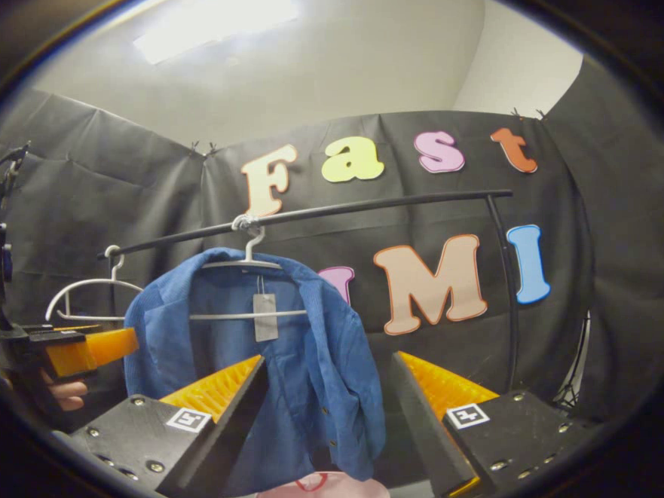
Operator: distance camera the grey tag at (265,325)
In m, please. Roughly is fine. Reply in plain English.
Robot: The grey tag at (265,325) is at a depth of 0.39 m.
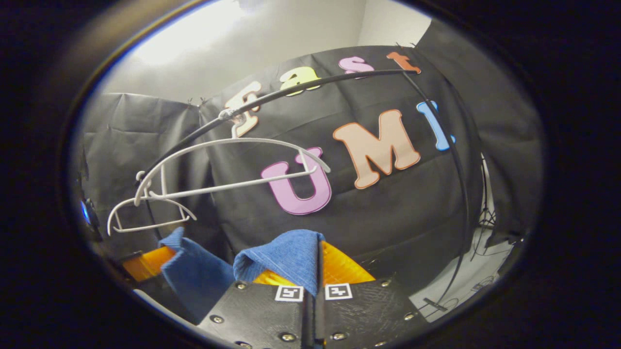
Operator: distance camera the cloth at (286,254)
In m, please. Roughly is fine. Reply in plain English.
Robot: The cloth at (286,254) is at a depth of 0.10 m.
